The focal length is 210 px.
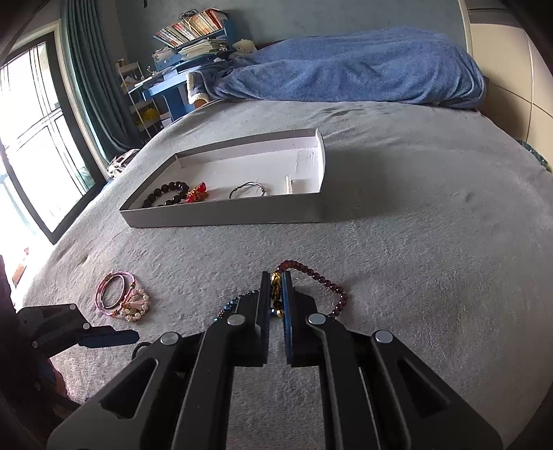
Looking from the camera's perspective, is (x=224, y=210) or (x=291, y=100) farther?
(x=291, y=100)

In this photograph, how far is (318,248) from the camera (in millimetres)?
194

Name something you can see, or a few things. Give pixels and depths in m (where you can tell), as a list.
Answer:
- grey box (225,216): 0.232 m
- dark red bead bracelet (325,280)
- grey bed (415,242): 0.171 m
- red ornament (197,194): 0.286 m
- black bead bracelet (166,194)
- thin wire bangle (247,189)

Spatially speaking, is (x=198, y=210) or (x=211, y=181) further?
(x=211, y=181)

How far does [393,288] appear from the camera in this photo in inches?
5.76

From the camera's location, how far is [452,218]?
17.8 cm

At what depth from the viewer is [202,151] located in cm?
38.4

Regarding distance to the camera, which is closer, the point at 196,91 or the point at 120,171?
the point at 196,91

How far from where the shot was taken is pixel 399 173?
0.847 feet

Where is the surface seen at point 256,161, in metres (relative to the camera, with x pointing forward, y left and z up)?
(0.347, 0.029, 0.110)

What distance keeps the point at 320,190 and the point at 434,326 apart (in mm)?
156

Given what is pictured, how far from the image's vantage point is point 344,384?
47mm

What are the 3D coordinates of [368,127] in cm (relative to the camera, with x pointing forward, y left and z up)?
(40.4, -21.0, 22.3)

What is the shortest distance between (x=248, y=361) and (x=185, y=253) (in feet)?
0.592

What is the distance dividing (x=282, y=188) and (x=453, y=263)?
218mm

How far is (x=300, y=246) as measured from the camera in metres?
0.199

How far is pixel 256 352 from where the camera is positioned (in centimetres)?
6.7

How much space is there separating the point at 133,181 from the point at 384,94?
88.0cm
